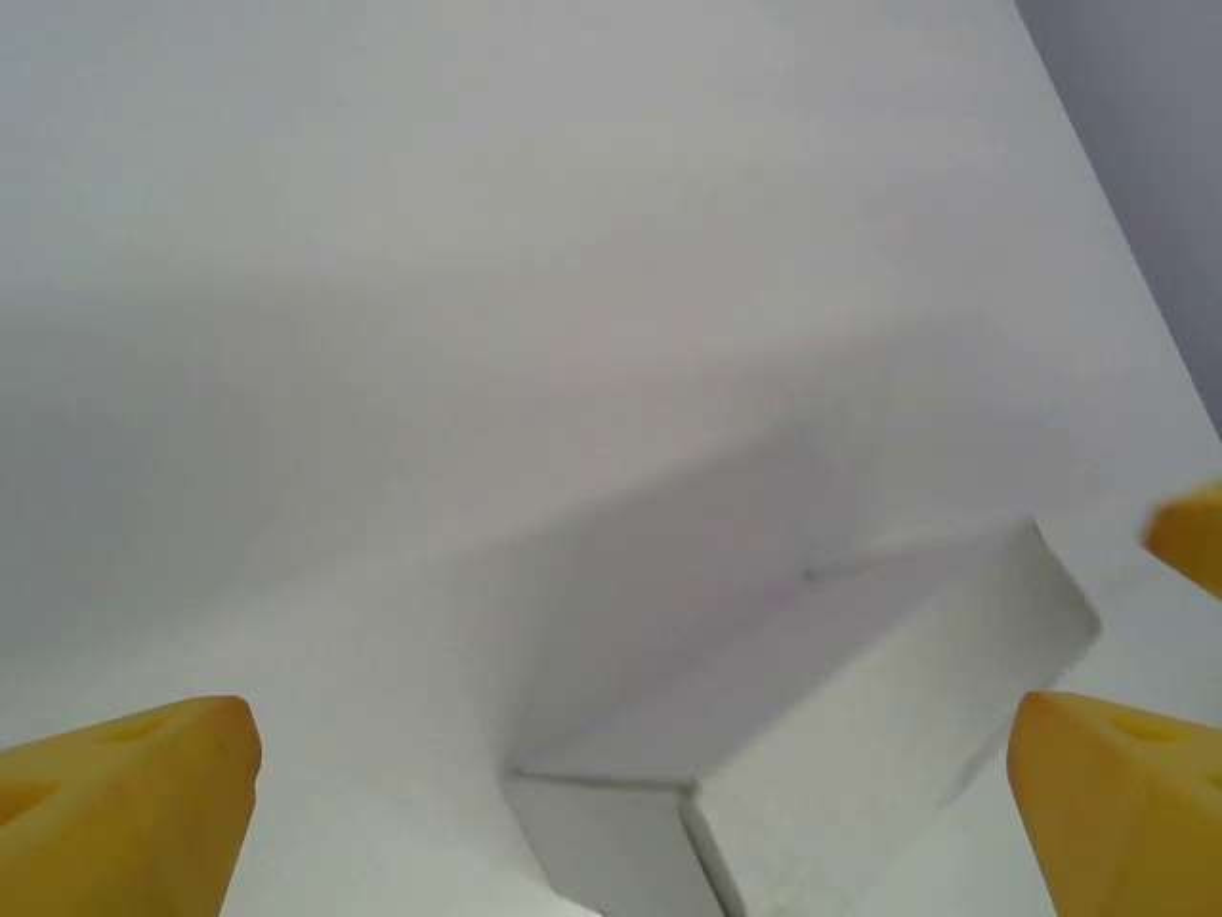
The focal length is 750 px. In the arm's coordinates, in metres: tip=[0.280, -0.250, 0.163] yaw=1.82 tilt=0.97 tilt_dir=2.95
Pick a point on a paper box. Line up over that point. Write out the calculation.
Paper box: at (821, 746)
Where the gripper would land: (349, 750)
Error right in the image ≈ 0.080 m
Error up in the image ≈ 0.000 m
Image right, in the arm's axes = (cos(yaw), sin(yaw)) = (cos(1.82), sin(1.82)) = (-0.247, 0.969)
Image up, in the arm's axes = (-sin(yaw), cos(yaw)) = (-0.969, -0.247)
Move = error right * image right + error up * image up = 0.080 * (-0.247, 0.969) + 0.000 * (-0.969, -0.247) = (-0.020, 0.078) m
Goal = tip + move = (0.280, -0.250) + (-0.020, 0.078) = (0.260, -0.172) m
Length of the move = sqrt((-0.020)^2 + 0.078^2) = 0.081 m
Lined up before the move (within 0.02 m)? 0.081 >= 0.02, so no
